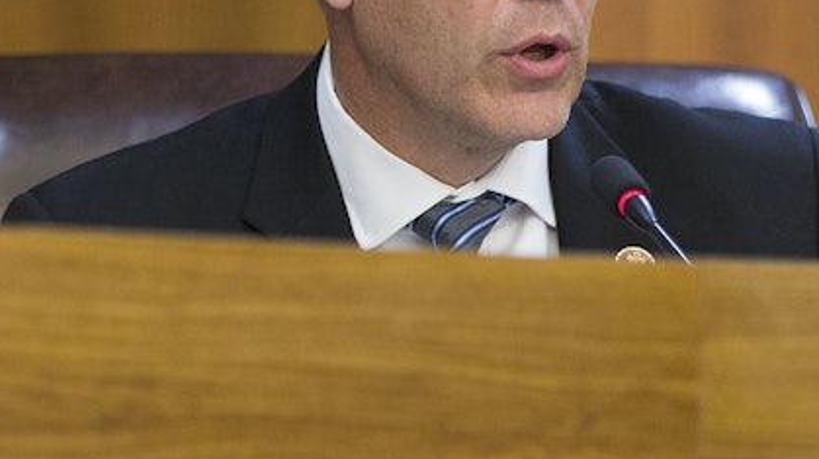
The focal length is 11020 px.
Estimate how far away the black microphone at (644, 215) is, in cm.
530.4
